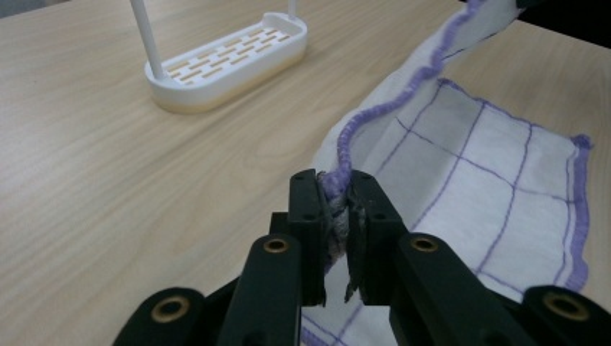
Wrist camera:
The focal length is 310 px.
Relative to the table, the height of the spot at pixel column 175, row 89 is 2.4 centimeters.
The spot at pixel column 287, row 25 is 2.2 centimeters above the table.
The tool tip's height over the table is 7.8 centimeters.
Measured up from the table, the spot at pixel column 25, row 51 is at 0.0 centimeters.
